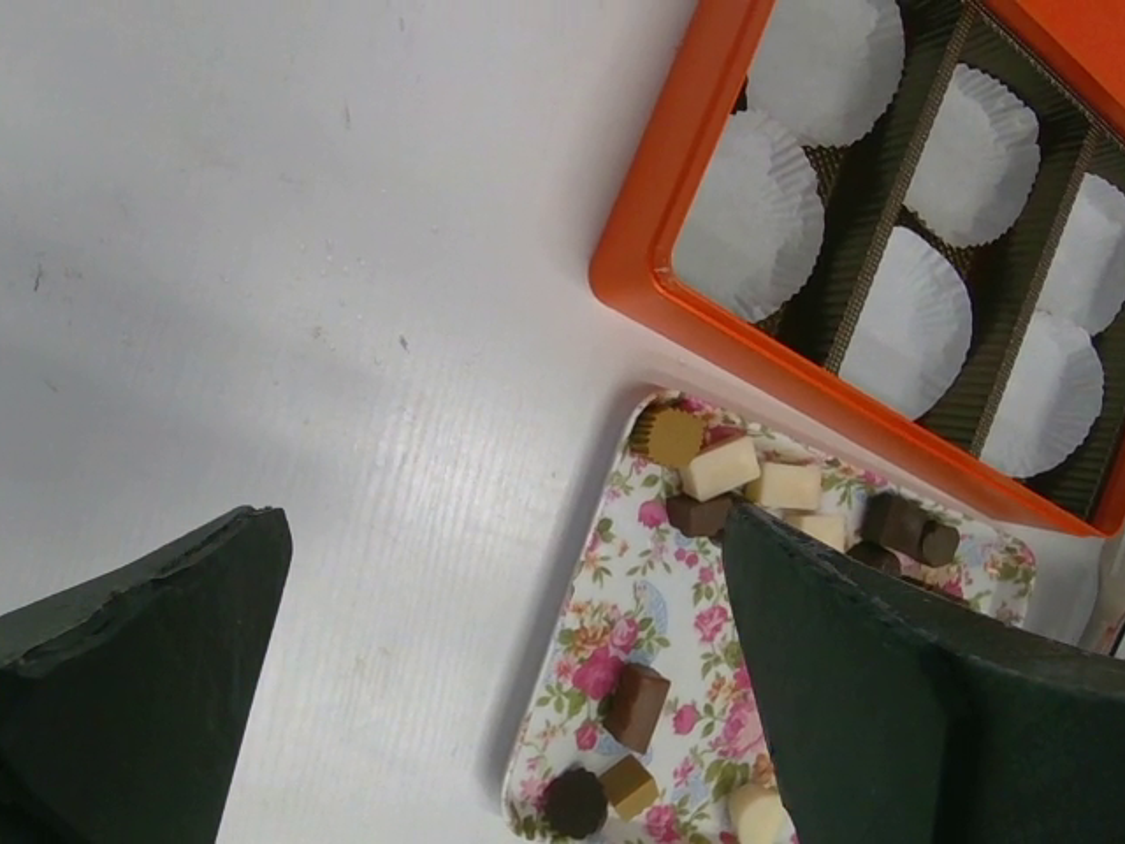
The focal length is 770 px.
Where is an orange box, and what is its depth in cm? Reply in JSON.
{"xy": [635, 282], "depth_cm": 31.1}
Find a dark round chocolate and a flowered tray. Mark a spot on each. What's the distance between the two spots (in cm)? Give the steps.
Dark round chocolate: pixel (572, 795), depth ≈ 34.8 cm
Flowered tray: pixel (644, 614), depth ≈ 36.5 cm
Gap in the image plane ≈ 8.7 cm
Depth gap = 36.5 - 34.8 = 1.7 cm
Straight-line distance = √(gap in the image plane² + depth gap²) = √(8.7² + 1.7²) = 8.9 cm
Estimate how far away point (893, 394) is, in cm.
40.2
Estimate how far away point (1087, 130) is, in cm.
38.5
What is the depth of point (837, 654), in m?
0.098
